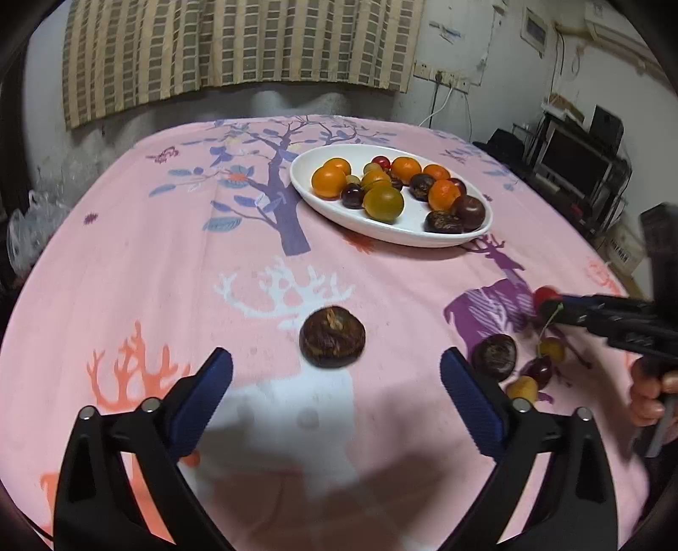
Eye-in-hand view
Is the surface at (422, 282) nearer the camera than the surface at (356, 466) is? (yes/no) -> No.
Which is the more faraway one, the surface at (414, 251) or the surface at (246, 420)? Reply in plain English. -> From the camera's viewpoint, the farther of the surface at (414, 251) and the surface at (246, 420) is the surface at (414, 251).
Point to a dark brown fruit. -> (333, 342)
Where in the image can you see the white plate? -> (334, 214)
